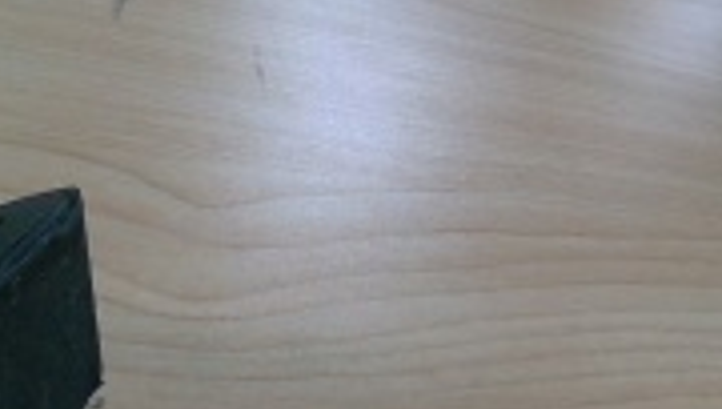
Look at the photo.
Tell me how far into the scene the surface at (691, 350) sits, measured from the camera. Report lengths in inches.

7.1 in

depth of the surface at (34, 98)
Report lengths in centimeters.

18.2 cm

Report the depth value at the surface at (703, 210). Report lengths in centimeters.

22.2 cm

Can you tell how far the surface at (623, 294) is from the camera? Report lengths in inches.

7.4 in

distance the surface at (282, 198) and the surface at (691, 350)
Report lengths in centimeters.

9.1 cm

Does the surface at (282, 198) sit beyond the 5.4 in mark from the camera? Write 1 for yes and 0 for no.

1

